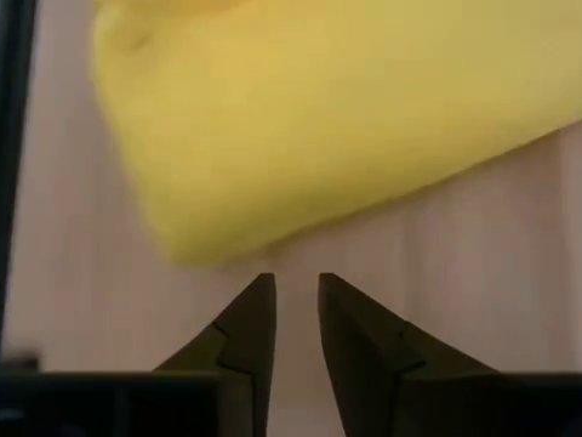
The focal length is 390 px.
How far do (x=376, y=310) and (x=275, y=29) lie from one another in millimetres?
88

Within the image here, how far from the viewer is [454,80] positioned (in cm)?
11.1

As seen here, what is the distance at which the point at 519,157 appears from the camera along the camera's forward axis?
0.131 m

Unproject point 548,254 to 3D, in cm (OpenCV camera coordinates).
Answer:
(7.8, 1.1, 12.4)

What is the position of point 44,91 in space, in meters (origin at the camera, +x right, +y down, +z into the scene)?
(-0.105, -0.054, 0.159)

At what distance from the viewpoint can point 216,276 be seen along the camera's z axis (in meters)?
0.134

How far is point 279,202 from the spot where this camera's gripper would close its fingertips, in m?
0.025

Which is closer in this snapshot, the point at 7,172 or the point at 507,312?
the point at 507,312

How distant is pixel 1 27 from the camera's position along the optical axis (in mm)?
169

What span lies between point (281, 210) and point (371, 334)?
52 millimetres

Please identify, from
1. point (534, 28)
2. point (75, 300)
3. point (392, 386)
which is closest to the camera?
point (392, 386)

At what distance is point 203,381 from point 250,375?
3.0cm

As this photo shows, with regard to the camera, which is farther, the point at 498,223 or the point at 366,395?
the point at 498,223

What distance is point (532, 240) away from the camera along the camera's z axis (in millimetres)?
125

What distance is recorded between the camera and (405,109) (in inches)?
4.38

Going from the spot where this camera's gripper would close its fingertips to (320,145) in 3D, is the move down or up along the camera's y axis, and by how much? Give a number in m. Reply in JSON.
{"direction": "up", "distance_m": 0.039}

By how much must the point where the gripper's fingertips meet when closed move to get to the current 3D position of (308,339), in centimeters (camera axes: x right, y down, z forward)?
(0.3, 2.0, 1.7)

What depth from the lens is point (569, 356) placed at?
0.387ft

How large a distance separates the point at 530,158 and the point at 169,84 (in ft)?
0.382

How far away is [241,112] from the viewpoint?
114 mm

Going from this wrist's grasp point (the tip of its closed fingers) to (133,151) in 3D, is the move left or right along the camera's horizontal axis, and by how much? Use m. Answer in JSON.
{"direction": "left", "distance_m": 0.050}

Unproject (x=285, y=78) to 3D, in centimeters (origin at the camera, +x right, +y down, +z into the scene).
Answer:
(-0.2, -4.1, 11.5)

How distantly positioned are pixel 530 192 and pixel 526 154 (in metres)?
0.013

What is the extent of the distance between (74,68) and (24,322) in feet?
0.343

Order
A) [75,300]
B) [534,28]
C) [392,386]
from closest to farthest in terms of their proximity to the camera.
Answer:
[392,386] < [534,28] < [75,300]

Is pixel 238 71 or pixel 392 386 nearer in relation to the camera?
pixel 392 386

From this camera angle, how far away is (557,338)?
0.119 meters
